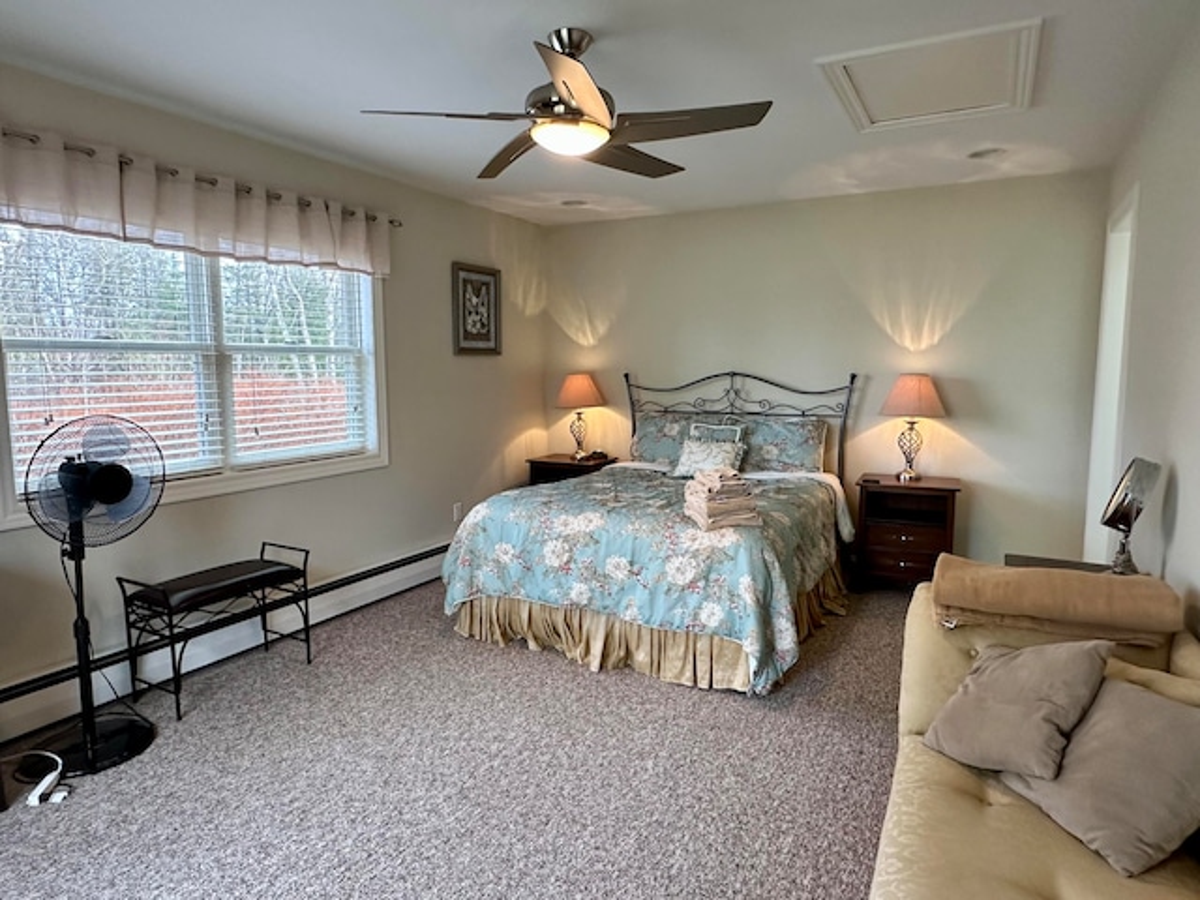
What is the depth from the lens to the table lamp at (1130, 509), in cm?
233.0
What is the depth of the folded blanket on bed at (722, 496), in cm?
322.3
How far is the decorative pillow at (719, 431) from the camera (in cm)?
478.1
